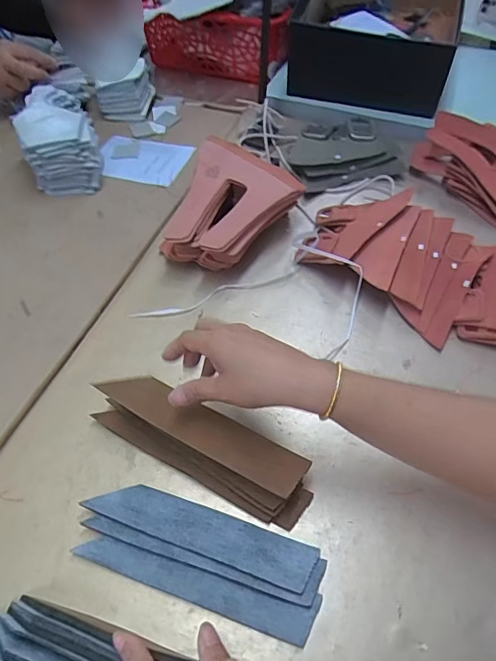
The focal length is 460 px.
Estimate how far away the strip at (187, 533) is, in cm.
39.2
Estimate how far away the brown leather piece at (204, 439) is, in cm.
41.0
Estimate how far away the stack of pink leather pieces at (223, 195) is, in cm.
59.7
